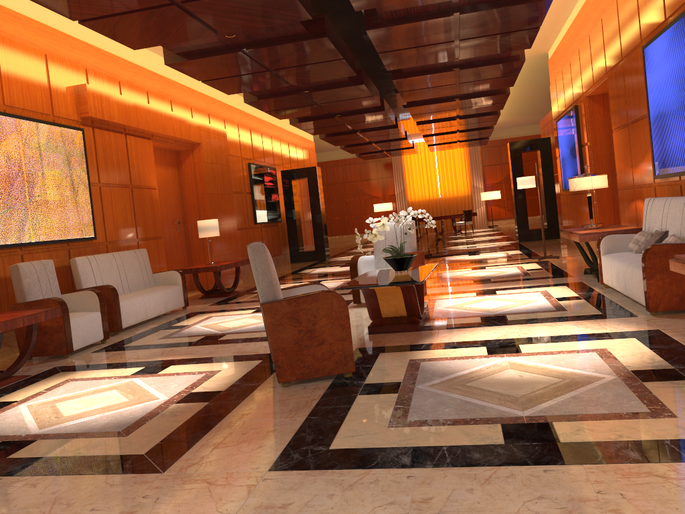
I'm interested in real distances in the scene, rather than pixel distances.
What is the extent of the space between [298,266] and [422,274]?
9.35m

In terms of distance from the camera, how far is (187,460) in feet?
9.30

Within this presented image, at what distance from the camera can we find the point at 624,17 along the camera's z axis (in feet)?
23.6

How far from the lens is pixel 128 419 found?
11.7ft

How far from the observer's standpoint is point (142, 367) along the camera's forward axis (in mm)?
4969

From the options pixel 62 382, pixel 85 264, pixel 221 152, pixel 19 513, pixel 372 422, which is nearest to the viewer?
pixel 19 513

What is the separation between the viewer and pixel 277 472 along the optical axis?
2.58 metres

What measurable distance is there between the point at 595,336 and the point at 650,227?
2184mm

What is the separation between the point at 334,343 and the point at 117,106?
6.01m

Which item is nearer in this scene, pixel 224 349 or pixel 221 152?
pixel 224 349

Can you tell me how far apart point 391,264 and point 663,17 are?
369cm

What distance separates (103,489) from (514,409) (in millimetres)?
1993

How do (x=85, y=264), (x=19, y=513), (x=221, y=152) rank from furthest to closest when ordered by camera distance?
(x=221, y=152) > (x=85, y=264) > (x=19, y=513)

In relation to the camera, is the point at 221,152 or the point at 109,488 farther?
the point at 221,152

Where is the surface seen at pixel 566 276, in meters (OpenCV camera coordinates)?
(2.95, 0.56, 7.79)

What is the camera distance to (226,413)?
348cm

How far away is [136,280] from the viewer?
8.01 meters

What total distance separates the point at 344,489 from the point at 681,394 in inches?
72.6

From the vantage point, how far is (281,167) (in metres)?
16.7

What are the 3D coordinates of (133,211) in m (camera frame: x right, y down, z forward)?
(-3.10, -0.32, 8.80)

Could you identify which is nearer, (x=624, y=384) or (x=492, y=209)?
(x=624, y=384)

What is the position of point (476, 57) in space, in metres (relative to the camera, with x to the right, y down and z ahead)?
(2.13, -2.79, 9.40)

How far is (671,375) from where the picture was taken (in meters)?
3.33
